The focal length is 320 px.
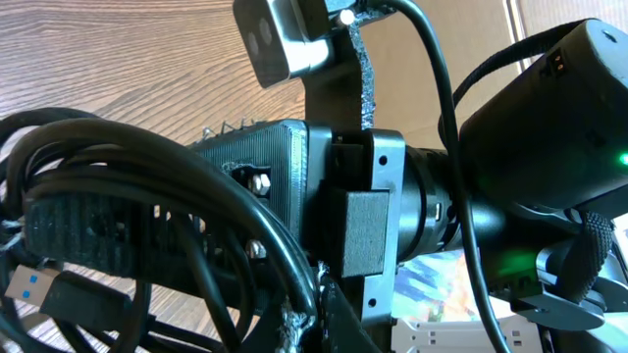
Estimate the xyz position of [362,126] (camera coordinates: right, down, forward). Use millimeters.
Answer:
(18, -19, 121)

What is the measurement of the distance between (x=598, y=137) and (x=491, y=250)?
0.084 m

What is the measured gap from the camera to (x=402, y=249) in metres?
0.139

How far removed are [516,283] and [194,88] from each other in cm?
46.2

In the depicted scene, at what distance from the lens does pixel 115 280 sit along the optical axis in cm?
33.5

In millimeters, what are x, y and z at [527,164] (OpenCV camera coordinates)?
(83, -5, 124)

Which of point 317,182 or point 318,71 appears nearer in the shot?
point 317,182

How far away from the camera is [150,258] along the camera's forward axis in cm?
9.6

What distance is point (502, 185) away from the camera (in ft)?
0.440

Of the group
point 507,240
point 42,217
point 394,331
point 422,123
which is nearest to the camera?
point 42,217

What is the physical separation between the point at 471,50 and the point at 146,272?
867mm

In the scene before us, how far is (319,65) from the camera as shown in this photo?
12.5 centimetres

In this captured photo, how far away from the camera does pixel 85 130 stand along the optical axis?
0.083 metres

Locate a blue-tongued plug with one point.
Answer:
(28, 284)

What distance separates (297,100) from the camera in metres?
0.707

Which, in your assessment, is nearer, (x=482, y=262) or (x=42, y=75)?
(x=482, y=262)

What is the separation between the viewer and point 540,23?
699 mm

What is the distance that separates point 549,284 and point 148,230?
0.184 meters
